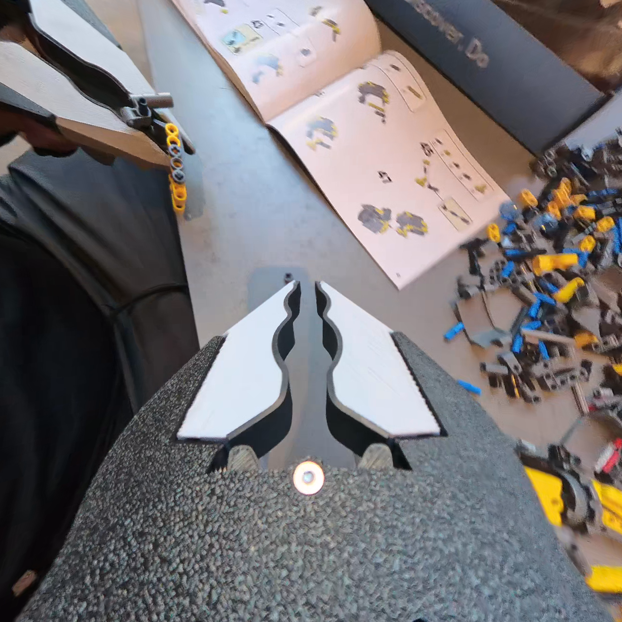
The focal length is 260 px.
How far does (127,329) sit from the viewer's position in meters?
0.28

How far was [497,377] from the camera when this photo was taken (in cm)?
19.1

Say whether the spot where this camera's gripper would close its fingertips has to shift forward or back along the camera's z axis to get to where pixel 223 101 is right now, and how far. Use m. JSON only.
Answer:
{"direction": "forward", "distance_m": 0.076}

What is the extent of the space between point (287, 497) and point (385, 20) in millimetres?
370

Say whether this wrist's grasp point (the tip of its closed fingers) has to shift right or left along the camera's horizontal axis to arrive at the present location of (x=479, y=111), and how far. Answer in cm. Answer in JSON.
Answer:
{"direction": "right", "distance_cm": 15.1}

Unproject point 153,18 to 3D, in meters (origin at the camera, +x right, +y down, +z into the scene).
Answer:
(-0.145, -0.271, 0.241)

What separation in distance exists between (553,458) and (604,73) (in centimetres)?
26.6

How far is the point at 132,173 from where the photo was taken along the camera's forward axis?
30.3 cm

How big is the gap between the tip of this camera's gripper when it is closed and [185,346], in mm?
193

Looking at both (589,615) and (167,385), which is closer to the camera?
(589,615)

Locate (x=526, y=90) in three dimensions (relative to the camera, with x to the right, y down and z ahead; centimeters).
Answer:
(16.5, -16.8, 20.0)

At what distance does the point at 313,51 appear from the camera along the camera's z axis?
220 millimetres

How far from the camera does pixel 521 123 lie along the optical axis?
0.712 ft

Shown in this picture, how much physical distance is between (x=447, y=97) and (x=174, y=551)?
333 mm

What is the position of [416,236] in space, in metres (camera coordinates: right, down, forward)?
(0.086, -0.060, 0.212)

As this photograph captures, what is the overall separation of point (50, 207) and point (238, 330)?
35.7 centimetres

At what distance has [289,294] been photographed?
0.12 metres

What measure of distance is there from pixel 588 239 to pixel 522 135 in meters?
0.10

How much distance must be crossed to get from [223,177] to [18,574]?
352mm

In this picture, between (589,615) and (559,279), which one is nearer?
(589,615)

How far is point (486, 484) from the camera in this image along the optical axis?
54 mm

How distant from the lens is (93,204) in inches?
11.46

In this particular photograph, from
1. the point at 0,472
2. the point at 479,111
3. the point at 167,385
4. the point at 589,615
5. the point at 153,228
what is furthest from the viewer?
the point at 153,228

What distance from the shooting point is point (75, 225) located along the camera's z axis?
0.956 feet

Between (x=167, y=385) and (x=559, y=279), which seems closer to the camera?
(x=167, y=385)

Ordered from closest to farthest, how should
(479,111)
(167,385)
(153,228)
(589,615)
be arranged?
(589,615)
(167,385)
(479,111)
(153,228)

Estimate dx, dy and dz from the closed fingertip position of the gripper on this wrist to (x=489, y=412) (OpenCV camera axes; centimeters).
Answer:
(13.2, 8.9, 3.9)
